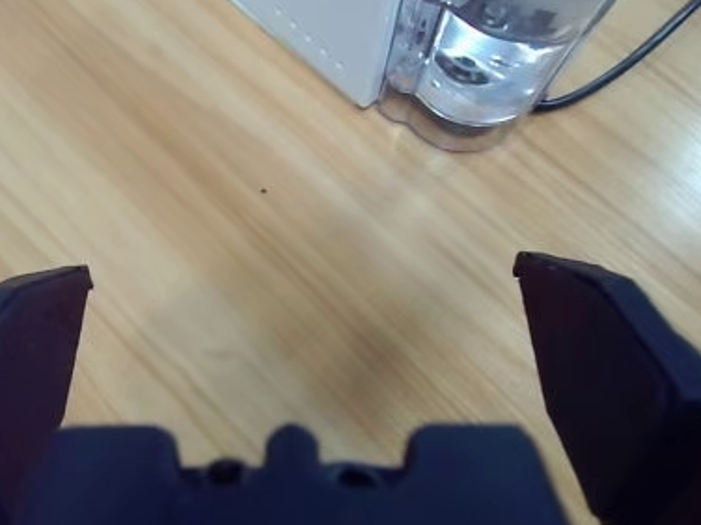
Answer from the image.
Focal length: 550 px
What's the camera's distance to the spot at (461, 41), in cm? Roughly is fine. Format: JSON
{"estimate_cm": 25}
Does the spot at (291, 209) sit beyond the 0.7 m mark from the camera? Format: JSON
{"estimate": false}
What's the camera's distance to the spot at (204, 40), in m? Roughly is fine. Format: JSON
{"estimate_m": 0.33}
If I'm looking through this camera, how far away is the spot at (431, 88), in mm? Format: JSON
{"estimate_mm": 284}
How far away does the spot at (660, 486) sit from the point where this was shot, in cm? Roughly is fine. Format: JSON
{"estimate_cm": 8}
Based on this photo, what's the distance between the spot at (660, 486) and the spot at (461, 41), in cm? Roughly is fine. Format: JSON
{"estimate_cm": 21}
